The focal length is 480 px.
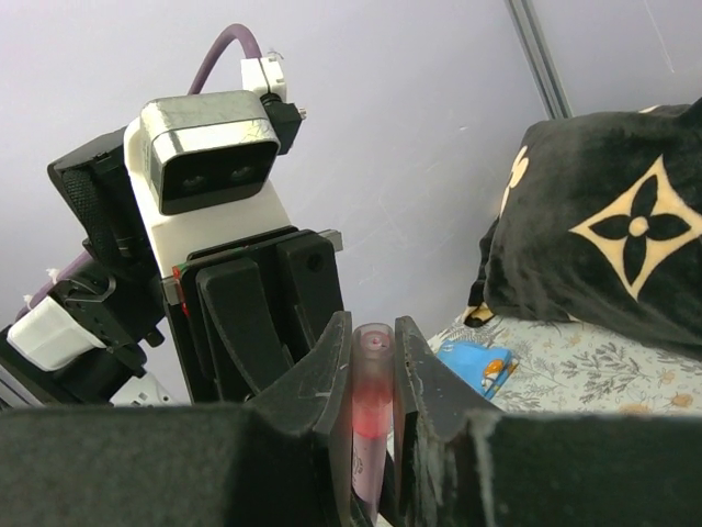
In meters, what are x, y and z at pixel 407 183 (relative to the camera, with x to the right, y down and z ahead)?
(0.100, -0.139, 0.832)

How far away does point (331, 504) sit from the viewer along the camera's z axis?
0.234 feet

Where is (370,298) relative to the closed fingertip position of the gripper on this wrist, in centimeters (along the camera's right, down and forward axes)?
(2.8, 4.2, 70.7)

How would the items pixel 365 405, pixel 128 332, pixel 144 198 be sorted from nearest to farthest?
1. pixel 365 405
2. pixel 144 198
3. pixel 128 332

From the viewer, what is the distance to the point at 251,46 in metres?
0.21

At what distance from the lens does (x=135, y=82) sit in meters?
0.66

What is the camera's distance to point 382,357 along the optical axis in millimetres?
125

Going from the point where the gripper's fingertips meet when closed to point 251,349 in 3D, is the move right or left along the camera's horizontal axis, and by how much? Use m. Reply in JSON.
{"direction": "left", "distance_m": 0.044}

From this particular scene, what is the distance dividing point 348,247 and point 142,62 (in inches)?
15.99

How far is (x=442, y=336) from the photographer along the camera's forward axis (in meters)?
0.84

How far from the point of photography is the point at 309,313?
0.625 ft

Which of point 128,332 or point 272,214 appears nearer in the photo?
point 272,214

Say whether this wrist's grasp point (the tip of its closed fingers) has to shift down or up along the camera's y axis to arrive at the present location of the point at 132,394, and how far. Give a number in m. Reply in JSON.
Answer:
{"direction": "down", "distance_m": 0.116}

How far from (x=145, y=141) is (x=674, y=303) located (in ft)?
1.75

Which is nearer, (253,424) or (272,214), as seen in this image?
(253,424)

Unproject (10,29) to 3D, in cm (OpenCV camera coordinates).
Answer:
(-41.9, -28.9, 60.7)

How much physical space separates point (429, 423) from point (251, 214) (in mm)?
148

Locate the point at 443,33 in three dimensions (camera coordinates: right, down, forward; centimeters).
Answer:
(15.7, -38.8, 79.4)

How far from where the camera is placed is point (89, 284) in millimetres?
291

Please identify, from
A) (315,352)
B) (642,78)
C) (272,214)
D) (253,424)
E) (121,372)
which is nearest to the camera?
(253,424)

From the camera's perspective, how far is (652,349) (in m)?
0.58

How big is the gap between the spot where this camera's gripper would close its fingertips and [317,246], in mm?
57

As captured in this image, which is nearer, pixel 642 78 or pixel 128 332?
pixel 128 332

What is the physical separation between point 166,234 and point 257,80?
0.07 meters

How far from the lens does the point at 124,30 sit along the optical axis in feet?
2.12

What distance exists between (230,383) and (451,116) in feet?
2.45
